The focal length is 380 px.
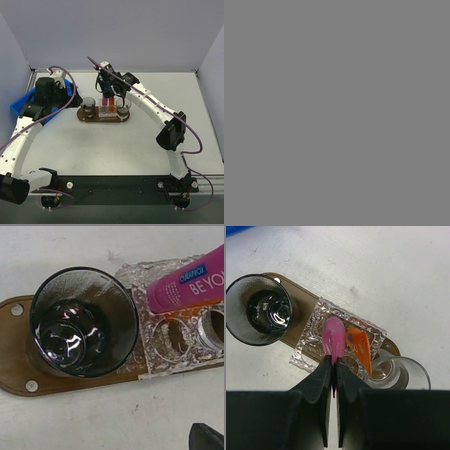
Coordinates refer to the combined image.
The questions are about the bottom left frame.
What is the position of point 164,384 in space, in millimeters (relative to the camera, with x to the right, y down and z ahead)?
(62, 54, 439)

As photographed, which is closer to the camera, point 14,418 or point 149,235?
point 14,418

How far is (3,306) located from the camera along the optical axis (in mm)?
369

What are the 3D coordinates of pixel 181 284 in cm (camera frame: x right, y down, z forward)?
(5.2, -4.0, 29.4)

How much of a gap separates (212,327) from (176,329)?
38mm

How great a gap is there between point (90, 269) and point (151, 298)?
0.245ft

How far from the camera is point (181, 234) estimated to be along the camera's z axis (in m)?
0.48

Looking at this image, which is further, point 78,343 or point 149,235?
point 149,235

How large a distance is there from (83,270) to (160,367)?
105 millimetres

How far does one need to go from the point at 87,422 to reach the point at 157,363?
0.401ft

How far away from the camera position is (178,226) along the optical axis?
483mm

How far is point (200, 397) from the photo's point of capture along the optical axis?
451 millimetres

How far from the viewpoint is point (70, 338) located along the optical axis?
13.17 inches

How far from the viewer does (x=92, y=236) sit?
0.44m

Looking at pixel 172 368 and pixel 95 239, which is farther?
pixel 95 239

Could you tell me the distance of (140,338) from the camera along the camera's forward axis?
1.081 ft

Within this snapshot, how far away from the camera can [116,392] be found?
417 mm
